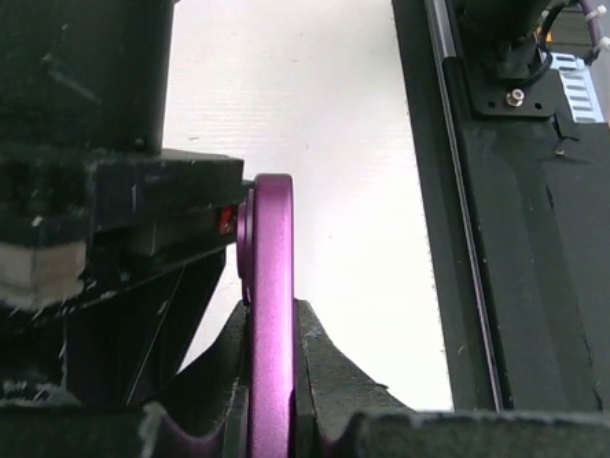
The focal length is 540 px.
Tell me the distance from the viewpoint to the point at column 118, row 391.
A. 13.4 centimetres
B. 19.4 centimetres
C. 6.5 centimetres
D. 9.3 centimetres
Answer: A.
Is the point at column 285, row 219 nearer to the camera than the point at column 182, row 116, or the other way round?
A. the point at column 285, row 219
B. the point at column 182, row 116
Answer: A.
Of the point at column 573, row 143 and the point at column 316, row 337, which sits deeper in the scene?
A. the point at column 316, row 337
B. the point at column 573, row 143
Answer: B.
